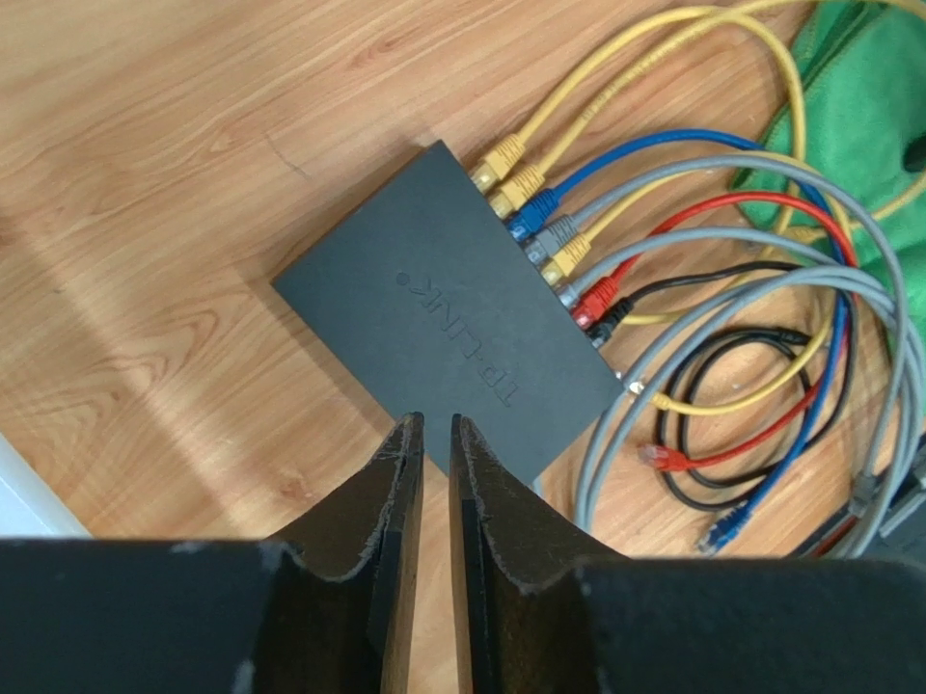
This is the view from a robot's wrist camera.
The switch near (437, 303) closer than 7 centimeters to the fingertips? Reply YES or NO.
NO

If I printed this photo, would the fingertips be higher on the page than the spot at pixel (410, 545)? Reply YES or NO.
YES.

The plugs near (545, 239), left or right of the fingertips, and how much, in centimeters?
The left-right offset of the plugs near (545, 239) with respect to the end effector is 5.2 centimeters to the right.

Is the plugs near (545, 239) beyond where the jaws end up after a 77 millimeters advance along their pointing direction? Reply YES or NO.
YES

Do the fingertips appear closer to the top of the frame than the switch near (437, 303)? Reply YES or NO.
NO.

